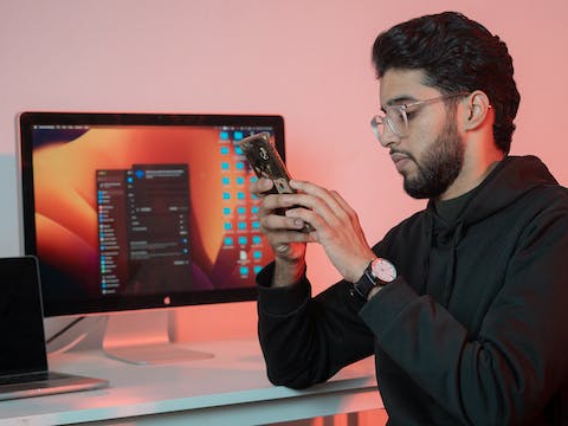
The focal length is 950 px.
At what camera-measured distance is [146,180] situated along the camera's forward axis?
6.67 ft

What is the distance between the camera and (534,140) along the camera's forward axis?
273cm

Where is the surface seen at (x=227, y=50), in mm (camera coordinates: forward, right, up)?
(2356, -139, 403)

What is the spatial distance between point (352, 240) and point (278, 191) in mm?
194

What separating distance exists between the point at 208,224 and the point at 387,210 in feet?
2.17

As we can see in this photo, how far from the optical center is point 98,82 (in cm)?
222

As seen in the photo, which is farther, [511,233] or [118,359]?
[118,359]

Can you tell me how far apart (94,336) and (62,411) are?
717 mm

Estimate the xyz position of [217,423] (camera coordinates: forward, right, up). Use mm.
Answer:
(1681, -118, -371)

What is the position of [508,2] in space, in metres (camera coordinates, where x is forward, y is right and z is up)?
(2.70, 0.64, 0.60)

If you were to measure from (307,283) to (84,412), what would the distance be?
1.48 feet

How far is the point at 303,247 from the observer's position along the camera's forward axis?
170 centimetres

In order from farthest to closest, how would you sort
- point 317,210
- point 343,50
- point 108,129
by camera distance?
point 343,50
point 108,129
point 317,210

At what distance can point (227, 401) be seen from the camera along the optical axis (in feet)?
5.44

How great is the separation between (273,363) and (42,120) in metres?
0.71

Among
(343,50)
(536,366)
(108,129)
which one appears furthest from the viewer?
(343,50)

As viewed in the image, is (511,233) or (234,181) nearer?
(511,233)

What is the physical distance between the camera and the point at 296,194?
1557mm

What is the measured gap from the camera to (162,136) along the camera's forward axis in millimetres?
2052

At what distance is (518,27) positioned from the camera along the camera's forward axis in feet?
8.91

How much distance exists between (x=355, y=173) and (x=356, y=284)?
112 centimetres

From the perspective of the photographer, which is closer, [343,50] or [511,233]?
[511,233]

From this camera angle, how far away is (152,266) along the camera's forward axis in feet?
6.68
